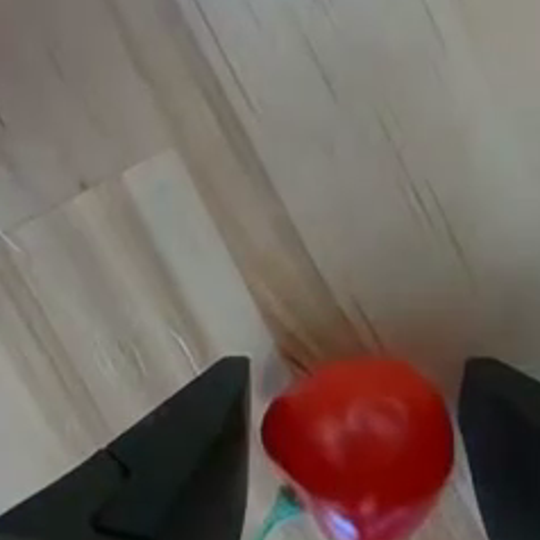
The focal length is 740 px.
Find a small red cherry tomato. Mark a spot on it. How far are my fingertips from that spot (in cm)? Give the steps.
Where the fingertips would meet: at (372, 396), depth ≈ 11.0 cm
Small red cherry tomato: at (357, 445), depth ≈ 9.3 cm
Ahead = object depth - fingertip depth = 9.3 - 11.0 = -1.7 cm
Right of the fingertips ≈ -0.3 cm
Down from the fingertips ≈ 0.3 cm
Distance = sqrt(ahead^2 + right^2 + down^2) = sqrt((-1.7)^2 + (-0.3)^2 + 0.3^2) = 1.8 cm
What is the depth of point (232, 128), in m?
0.10
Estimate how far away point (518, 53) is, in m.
0.10
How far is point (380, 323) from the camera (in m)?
0.11
